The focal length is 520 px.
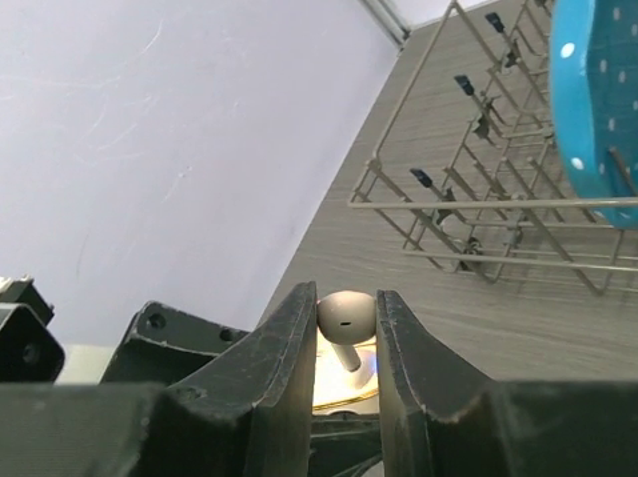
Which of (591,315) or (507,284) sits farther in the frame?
(507,284)

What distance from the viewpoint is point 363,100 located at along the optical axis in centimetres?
87.5

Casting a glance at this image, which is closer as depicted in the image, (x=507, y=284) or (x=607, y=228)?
(x=607, y=228)

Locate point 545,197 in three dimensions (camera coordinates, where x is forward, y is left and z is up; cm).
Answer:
(47.0, -21.0, 3.8)

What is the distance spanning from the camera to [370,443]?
0.633 feet

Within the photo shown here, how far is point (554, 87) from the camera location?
0.26 m

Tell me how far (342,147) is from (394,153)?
173mm

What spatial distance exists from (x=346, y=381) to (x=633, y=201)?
154 millimetres

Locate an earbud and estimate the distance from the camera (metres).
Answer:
(347, 315), 0.145 metres

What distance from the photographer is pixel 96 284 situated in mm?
653

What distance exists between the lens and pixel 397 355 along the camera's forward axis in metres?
0.10

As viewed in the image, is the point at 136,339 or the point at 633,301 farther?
the point at 633,301

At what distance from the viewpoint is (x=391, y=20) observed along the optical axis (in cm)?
87.4

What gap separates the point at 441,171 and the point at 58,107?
0.45 meters

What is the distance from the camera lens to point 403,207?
34.8cm

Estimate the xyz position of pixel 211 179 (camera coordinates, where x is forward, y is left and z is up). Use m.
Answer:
(0.730, 0.146, 0.081)

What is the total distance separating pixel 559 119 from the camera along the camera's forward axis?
26.1cm

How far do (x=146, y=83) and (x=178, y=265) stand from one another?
237 mm
